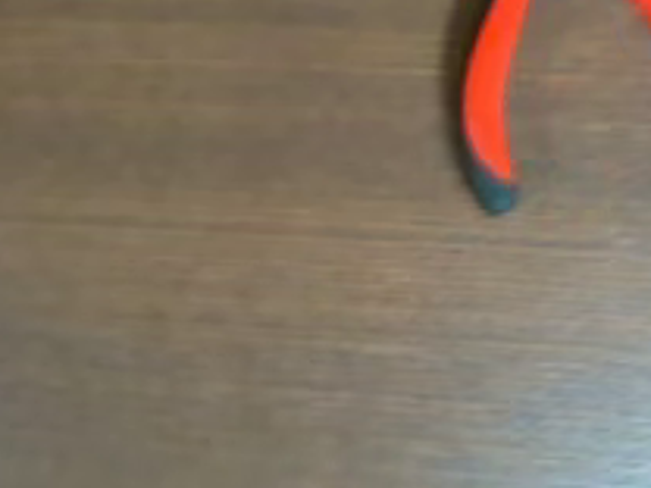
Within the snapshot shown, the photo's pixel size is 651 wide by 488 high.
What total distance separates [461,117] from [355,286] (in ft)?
0.18

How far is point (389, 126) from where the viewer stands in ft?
0.91

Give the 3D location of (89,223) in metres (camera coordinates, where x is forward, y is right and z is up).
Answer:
(0.286, -0.067, 0.006)

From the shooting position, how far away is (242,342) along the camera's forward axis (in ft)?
0.95

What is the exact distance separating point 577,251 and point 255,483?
112mm

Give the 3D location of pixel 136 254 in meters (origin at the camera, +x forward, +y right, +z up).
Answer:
(0.286, -0.054, -0.003)

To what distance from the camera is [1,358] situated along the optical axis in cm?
29.3

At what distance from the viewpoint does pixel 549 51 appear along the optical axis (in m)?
0.27

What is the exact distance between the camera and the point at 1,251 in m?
0.29

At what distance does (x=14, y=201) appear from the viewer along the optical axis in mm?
286

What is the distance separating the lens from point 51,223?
0.29m

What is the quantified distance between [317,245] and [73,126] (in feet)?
0.25

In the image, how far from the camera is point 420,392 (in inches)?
11.32

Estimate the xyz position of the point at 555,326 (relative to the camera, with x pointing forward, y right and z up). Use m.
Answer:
(0.283, 0.063, -0.023)

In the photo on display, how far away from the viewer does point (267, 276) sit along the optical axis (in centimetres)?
28.5

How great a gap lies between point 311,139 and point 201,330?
0.06 meters

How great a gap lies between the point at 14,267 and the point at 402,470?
12.5 cm
